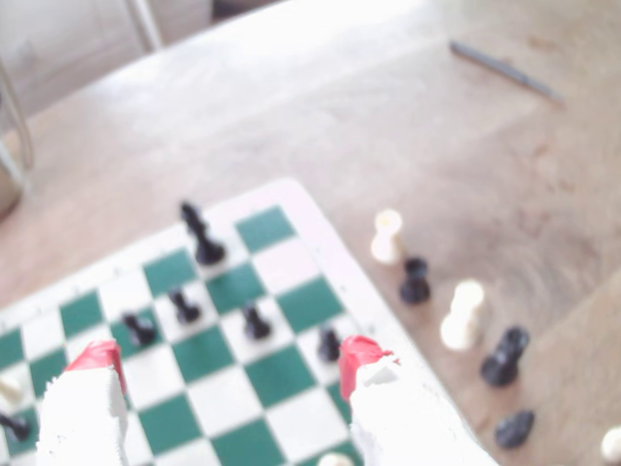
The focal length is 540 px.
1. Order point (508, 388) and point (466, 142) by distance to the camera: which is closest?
Point (508, 388).
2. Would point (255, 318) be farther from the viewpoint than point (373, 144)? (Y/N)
N.
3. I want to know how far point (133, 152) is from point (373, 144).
7.8 inches.
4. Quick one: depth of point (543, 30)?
18.4 inches.
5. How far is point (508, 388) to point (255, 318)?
6.1 inches.
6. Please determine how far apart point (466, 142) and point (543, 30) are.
8.3 inches.
